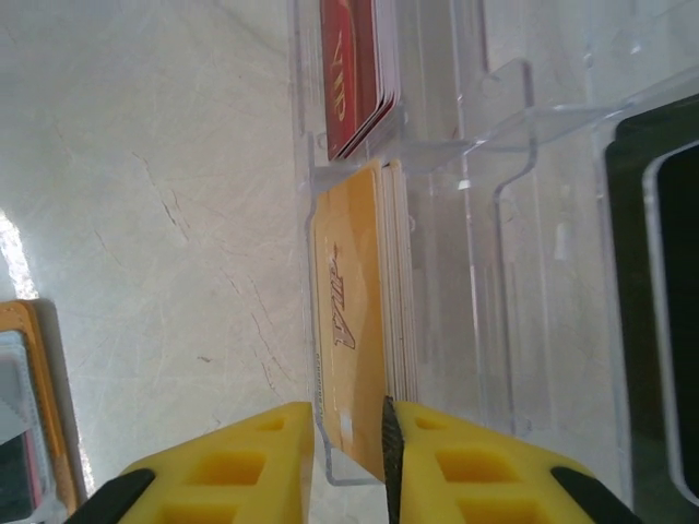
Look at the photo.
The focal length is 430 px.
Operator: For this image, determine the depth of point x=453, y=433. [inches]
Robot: Approx. 2.9 in
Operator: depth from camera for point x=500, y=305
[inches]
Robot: Approx. 6.7 in
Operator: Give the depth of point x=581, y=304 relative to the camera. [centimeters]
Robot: Approx. 17.1 cm
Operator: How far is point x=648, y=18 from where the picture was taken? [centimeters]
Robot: Approx. 17.9 cm
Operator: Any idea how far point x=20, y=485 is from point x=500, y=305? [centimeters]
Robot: Approx. 18.4 cm
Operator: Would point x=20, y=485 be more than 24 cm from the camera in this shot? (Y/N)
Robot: N
